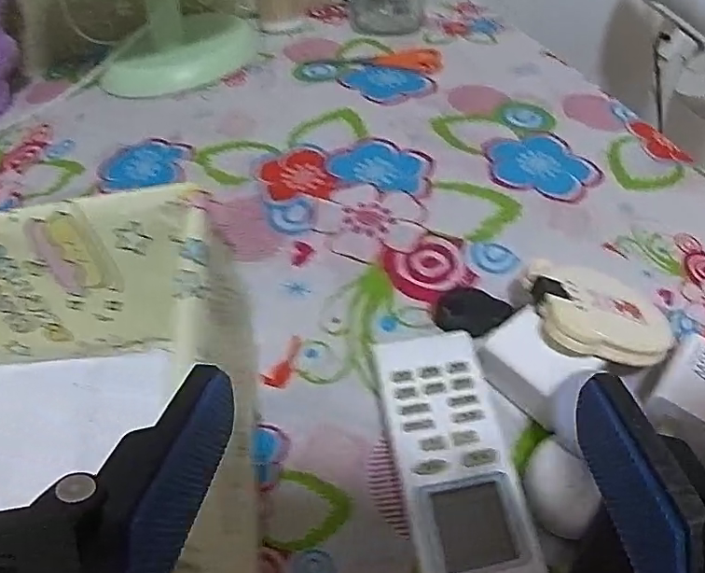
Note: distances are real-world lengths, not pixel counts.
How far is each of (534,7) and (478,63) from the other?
1.088ft

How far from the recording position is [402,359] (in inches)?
9.81

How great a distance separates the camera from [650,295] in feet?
0.939

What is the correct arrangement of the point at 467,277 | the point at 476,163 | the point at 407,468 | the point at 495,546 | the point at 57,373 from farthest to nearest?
the point at 476,163
the point at 467,277
the point at 57,373
the point at 407,468
the point at 495,546

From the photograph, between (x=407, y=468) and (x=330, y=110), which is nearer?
(x=407, y=468)

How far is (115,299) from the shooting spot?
0.242 m

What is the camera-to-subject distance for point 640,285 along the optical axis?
0.956ft

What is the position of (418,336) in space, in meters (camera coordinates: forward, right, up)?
(0.282, 0.032, -0.025)

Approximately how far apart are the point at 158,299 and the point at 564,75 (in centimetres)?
41.4

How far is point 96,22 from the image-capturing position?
575 mm

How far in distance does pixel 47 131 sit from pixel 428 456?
1.477 ft

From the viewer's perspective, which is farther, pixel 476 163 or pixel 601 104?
pixel 601 104

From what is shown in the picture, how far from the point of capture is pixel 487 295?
291 millimetres

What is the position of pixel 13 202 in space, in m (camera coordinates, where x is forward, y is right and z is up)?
(0.389, -0.266, 0.058)

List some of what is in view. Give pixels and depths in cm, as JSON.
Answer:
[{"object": "yellow patterned box", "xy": [39, 307], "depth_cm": 24.2}, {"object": "white remote", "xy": [463, 466], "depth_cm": 21.2}, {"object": "cream bear-shaped case", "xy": [599, 318], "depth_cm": 24.0}]

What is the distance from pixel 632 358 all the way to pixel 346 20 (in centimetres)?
51.3

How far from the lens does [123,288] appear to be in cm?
23.9

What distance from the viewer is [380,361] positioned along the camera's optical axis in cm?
25.0
